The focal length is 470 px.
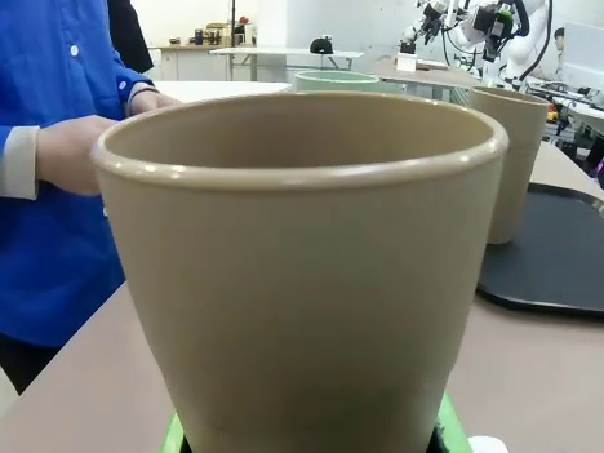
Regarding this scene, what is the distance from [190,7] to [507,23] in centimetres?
424.9

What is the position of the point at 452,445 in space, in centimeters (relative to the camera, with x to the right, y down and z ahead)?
(3.5, 5.1, 9.7)

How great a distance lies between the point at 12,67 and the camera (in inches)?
16.57

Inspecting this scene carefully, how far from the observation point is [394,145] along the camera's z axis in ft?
0.363

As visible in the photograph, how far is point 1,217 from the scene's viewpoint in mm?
458

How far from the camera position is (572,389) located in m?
0.272

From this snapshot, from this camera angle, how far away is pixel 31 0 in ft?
1.385

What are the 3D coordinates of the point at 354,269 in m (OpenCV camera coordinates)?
(0.007, 0.005, 0.060)

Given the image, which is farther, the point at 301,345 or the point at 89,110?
the point at 89,110

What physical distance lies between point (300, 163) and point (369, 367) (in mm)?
62

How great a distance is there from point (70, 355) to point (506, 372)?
0.309 meters

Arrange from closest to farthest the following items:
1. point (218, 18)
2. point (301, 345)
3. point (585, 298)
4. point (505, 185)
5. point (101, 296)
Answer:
point (301, 345) → point (585, 298) → point (505, 185) → point (101, 296) → point (218, 18)

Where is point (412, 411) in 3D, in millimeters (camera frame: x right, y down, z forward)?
(21, 34, 82)

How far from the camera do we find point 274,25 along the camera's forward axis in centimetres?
421.1

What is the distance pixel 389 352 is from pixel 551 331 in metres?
0.331

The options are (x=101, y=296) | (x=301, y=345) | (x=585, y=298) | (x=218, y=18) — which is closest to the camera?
(x=301, y=345)

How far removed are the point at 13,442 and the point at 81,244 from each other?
34.6 centimetres

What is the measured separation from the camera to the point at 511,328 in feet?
1.116

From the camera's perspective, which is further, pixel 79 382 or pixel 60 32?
pixel 60 32

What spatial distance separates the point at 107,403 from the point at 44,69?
0.391 m

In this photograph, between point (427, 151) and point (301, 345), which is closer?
point (301, 345)

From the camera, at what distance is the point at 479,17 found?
88.9 cm

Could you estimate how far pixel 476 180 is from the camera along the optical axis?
0.063m
